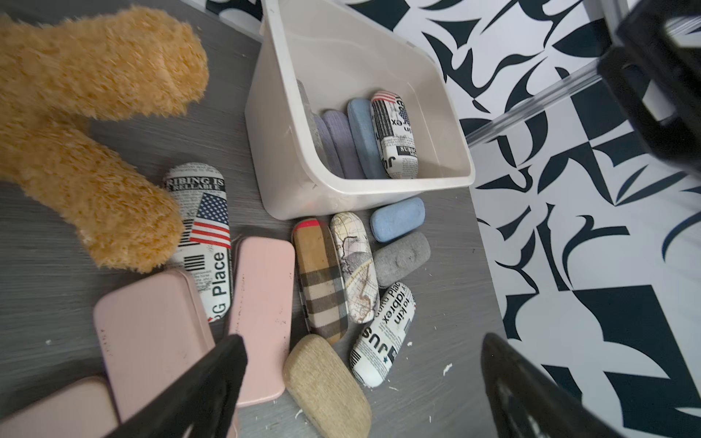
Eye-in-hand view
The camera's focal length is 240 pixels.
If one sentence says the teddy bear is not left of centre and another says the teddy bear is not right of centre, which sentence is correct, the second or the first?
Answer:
the second
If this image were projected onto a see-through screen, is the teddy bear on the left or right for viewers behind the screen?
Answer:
right
